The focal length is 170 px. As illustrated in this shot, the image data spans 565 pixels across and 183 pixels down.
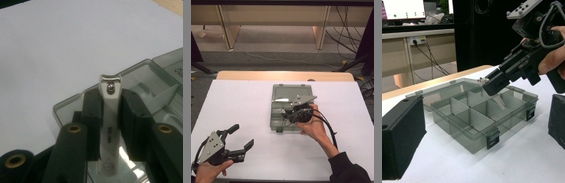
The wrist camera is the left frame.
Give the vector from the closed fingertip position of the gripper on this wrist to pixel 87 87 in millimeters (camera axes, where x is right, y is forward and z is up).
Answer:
(-16, 118, 11)

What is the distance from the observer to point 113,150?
0.296ft

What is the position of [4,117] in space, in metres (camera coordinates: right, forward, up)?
(-0.110, 0.209, -0.033)

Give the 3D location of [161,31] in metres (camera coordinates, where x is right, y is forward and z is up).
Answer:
(0.128, 0.300, 0.110)

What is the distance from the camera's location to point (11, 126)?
0.660ft

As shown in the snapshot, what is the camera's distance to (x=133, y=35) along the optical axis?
297 mm

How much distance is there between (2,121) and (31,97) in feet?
0.148

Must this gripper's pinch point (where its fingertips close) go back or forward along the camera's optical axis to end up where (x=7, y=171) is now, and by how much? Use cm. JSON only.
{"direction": "back", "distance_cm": 6.1}

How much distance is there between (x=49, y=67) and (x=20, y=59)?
0.182 ft

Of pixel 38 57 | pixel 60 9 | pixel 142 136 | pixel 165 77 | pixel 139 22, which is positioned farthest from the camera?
pixel 60 9

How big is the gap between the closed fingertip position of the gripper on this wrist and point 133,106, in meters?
0.043

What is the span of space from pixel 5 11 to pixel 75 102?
325 mm

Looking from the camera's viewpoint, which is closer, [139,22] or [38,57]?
[38,57]

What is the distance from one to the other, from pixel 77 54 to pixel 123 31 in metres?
0.101

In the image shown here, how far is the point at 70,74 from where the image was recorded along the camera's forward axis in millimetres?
248

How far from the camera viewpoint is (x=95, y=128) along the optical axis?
0.210 ft

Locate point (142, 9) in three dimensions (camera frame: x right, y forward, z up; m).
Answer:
(0.107, 0.347, 0.173)

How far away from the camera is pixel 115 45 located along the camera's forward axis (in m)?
0.284

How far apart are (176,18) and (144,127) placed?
335 mm

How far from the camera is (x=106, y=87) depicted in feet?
0.264

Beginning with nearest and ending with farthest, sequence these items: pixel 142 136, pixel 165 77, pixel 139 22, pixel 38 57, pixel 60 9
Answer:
pixel 142 136
pixel 165 77
pixel 38 57
pixel 139 22
pixel 60 9

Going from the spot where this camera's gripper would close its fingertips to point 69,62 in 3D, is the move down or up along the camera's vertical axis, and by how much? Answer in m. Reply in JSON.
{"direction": "up", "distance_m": 0.053}

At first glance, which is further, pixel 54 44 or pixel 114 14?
pixel 114 14

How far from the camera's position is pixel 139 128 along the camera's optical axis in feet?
0.215

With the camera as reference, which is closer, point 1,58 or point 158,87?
point 158,87

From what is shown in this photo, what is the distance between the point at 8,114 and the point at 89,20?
0.235m

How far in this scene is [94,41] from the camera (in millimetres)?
292
